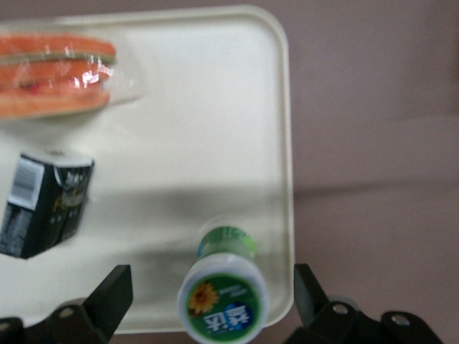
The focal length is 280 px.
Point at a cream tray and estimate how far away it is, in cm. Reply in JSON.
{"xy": [214, 108], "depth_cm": 23.0}
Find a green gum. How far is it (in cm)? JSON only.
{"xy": [222, 303], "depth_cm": 16.1}
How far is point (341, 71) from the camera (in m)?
0.227
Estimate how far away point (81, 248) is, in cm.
24.6
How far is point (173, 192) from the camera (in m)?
0.239
